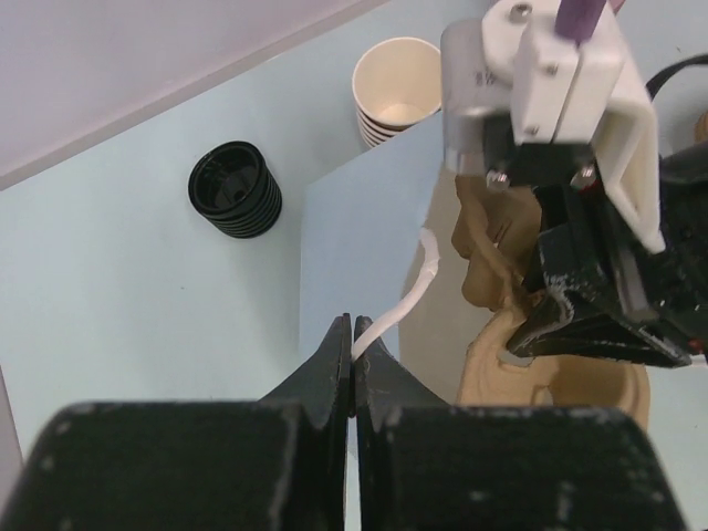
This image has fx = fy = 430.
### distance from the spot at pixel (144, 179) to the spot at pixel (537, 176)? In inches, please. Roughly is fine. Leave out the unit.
23

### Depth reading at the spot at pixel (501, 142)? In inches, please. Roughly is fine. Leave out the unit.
4

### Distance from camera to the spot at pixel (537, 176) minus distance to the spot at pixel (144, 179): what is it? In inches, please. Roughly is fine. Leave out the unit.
-18

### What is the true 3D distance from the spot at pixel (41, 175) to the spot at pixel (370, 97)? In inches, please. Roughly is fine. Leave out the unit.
19

